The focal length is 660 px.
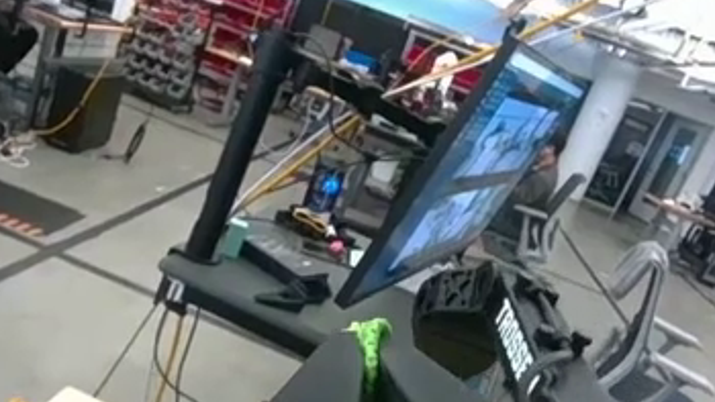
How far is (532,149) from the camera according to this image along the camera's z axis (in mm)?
1354

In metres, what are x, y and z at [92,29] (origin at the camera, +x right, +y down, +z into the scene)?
(-1.883, -1.214, 4.625)

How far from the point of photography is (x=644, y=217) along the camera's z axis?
17.169ft

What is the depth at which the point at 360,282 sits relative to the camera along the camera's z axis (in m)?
0.96

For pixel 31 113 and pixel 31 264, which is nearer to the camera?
pixel 31 264

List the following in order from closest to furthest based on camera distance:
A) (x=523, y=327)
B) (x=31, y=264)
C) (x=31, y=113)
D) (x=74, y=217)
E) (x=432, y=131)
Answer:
1. (x=523, y=327)
2. (x=432, y=131)
3. (x=31, y=264)
4. (x=74, y=217)
5. (x=31, y=113)

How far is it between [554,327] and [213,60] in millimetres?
5482

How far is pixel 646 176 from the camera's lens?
5207mm

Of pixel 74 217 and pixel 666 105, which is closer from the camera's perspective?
pixel 74 217

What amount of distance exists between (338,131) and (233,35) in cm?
447.9

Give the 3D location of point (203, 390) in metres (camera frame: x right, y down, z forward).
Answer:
(-0.587, 0.719, 2.423)

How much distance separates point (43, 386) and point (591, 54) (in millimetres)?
4488

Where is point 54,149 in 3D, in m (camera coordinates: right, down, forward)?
(-2.063, -0.347, 4.357)

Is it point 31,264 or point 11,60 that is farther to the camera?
point 11,60

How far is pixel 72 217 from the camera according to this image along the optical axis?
3470mm

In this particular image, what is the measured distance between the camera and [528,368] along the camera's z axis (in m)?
0.39

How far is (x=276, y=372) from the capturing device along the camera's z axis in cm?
274.4

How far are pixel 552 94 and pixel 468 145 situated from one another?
0.30 meters

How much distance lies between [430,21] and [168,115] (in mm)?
2484

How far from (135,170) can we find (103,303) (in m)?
1.97

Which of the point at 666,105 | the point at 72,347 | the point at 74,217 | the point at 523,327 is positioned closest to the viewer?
the point at 523,327

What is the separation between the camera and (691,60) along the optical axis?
16.371 feet

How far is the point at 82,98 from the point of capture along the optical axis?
4.47 m
